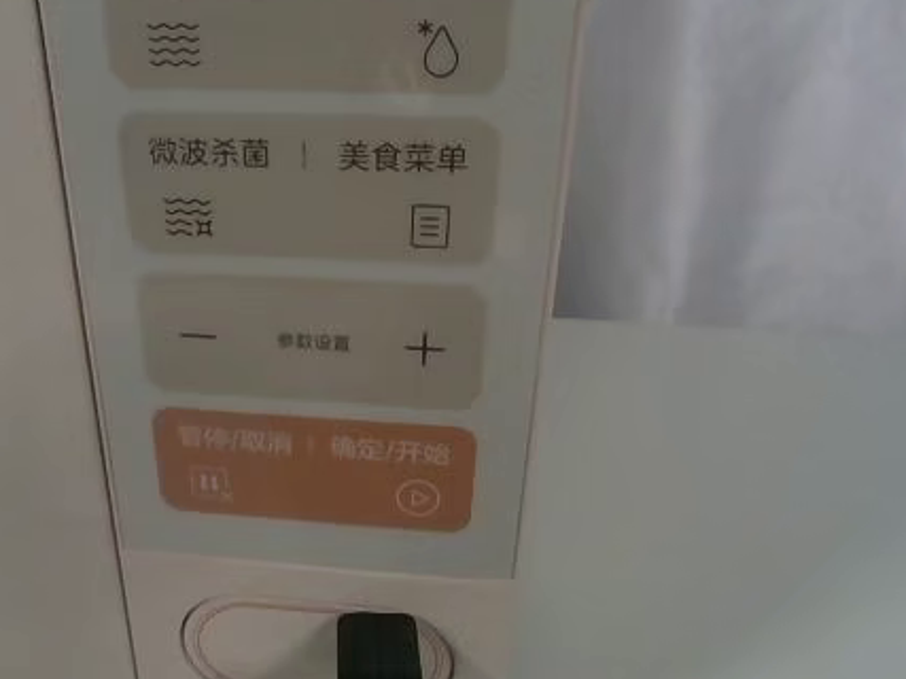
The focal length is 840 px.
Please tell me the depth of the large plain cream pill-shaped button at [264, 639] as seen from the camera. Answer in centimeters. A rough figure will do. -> 18
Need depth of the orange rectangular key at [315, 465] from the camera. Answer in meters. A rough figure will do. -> 0.15
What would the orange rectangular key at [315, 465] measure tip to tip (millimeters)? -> 60
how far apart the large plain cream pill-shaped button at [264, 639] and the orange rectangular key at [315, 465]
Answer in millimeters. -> 47
